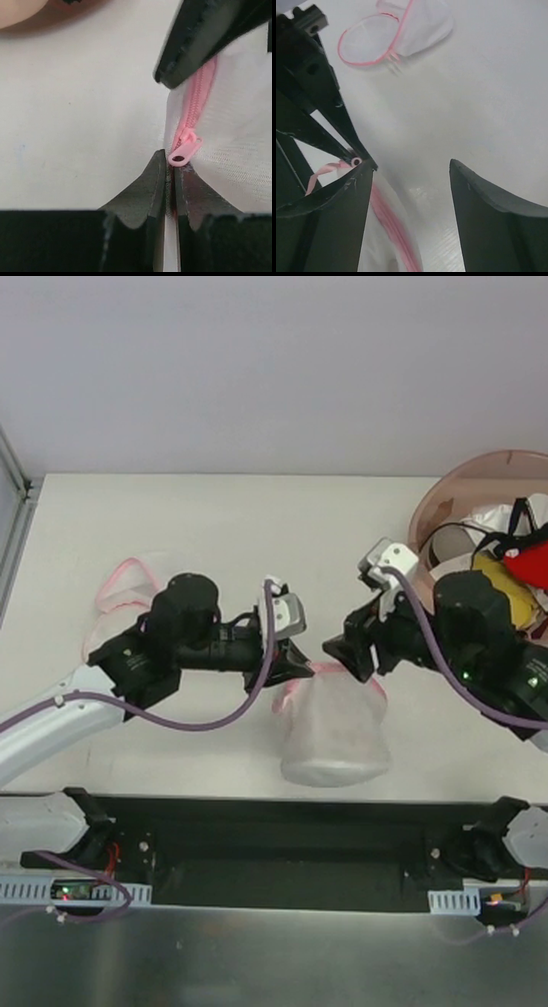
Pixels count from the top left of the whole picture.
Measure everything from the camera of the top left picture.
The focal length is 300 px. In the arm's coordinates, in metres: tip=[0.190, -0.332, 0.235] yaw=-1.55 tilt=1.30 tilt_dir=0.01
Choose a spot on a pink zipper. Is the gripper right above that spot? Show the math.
Pink zipper: pixel (196, 99)
Spot straight below the gripper: (164, 214)
Error right in the picture: about 0.014 m
Error up in the picture: about 0.030 m
Picture right, in the arm's axes = (cos(yaw), sin(yaw)) = (cos(-1.55), sin(-1.55)) = (0.021, -1.000)
Picture up, in the arm's axes = (-sin(yaw), cos(yaw)) = (1.000, 0.021)
Move = error right * picture right + error up * picture up = 0.014 * (0.021, -1.000) + 0.030 * (1.000, 0.021) = (0.030, -0.013) m
Target = tip + move = (0.190, -0.332) + (0.030, -0.013) = (0.220, -0.345) m
Length of the move = sqrt(0.030^2 + (-0.013)^2) = 0.033 m
Lined up (within 0.02 m)? 0.033 >= 0.02, so no
